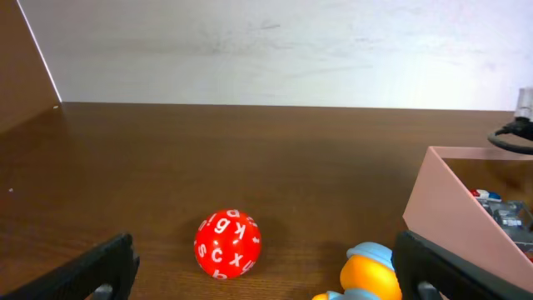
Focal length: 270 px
To bring the ball into the middle of the view after focusing on the blue cap at 369,249, should I tell the operator to pan left or right?
Answer: left
If someone at the camera is told to take the rightmost of the two, which do they pick, the blue cap at 369,249 or the ball?
Answer: the blue cap
